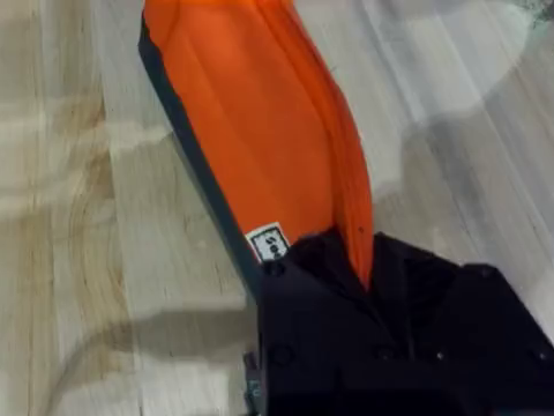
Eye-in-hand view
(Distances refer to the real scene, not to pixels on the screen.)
**How far do you reckon the point at (99, 198) is from the point at (76, 65)? Tell me briefly.**
Looks like 0.122 m.

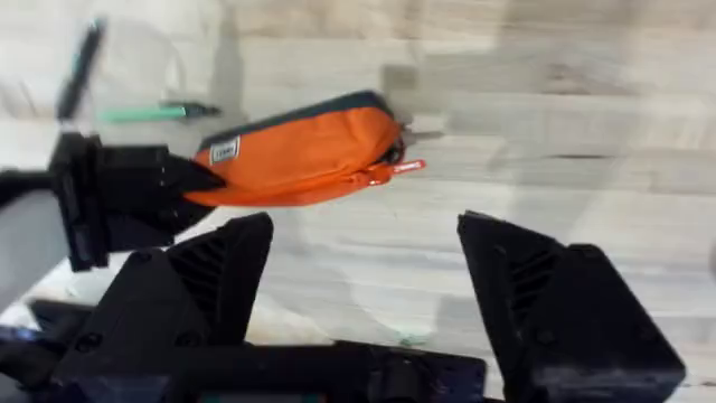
**How far do you reckon the point at (175, 56) is from the thin green pen at pixel (151, 113)? Tell me briefly.**
Looks like 0.071 m.

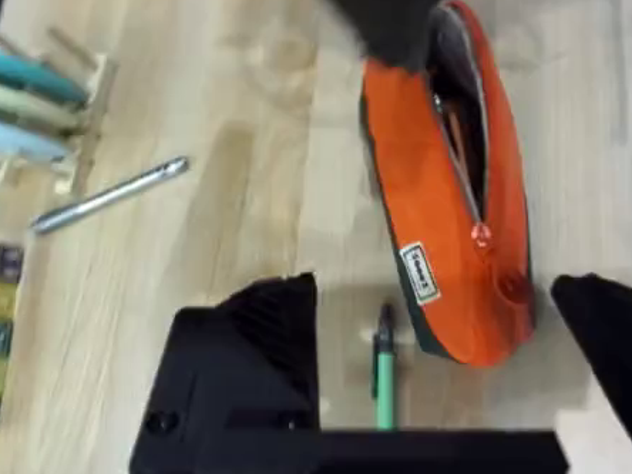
**How far do you reckon the green pen at pixel (383, 379) is from the silver pen at pixel (110, 197)? Tell me briefly.**
Looks like 0.259 m.

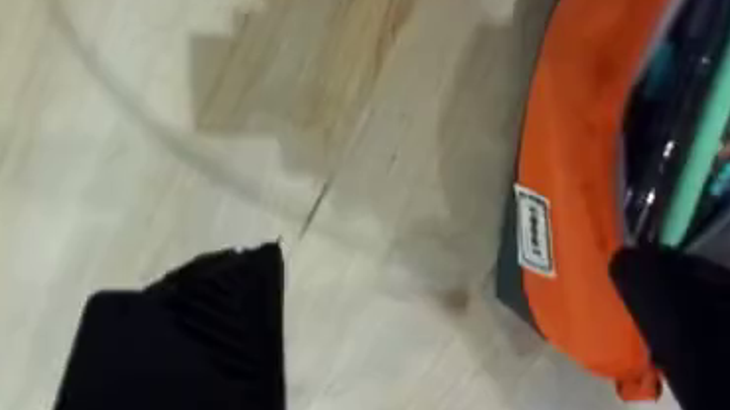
**How far do you reckon the bag at pixel (569, 144) is from the point at (429, 273)? Tell me briefly.**
Looks like 0.118 m.

